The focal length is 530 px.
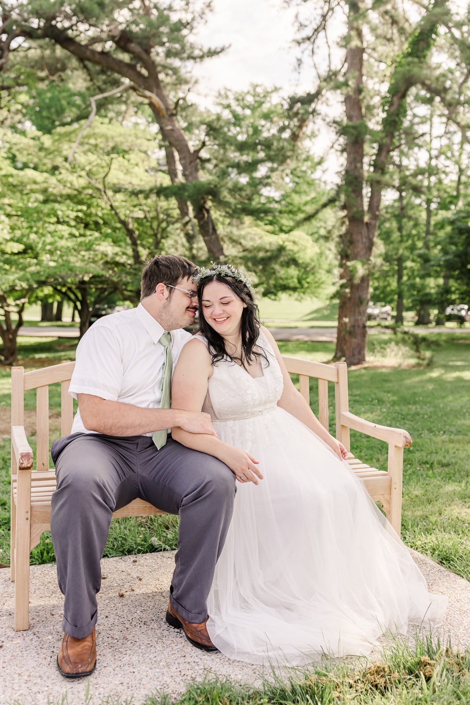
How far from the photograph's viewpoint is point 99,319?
9.36 ft

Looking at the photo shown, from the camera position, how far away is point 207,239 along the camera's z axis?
1091cm

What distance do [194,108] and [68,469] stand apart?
32.9ft

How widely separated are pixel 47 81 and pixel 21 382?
12.5 metres

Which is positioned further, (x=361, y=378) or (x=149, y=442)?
(x=361, y=378)

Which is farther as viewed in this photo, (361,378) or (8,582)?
(361,378)

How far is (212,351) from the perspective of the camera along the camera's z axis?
9.91 ft

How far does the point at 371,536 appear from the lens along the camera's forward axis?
2.76m

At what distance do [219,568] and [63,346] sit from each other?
631 inches

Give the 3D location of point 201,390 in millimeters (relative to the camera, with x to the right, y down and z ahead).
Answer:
(-180, 203, 2869)

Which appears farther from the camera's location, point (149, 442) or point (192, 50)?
point (192, 50)

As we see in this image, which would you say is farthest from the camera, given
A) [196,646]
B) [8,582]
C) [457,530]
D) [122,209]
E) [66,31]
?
[122,209]

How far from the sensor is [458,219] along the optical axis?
1800 centimetres

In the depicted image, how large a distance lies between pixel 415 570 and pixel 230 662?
3.62 ft

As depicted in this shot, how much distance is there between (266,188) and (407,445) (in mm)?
8875

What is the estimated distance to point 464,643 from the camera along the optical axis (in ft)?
8.04

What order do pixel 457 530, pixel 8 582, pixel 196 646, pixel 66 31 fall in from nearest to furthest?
pixel 196 646, pixel 8 582, pixel 457 530, pixel 66 31

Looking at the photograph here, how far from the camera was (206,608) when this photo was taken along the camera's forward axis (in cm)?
250

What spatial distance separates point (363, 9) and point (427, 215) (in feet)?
61.2

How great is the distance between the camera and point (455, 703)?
2.03 metres

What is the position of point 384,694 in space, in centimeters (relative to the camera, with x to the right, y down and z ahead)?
(59, 136, 212)

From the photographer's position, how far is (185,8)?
994 centimetres

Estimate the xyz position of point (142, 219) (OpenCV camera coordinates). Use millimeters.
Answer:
(-2454, -3536, 14156)
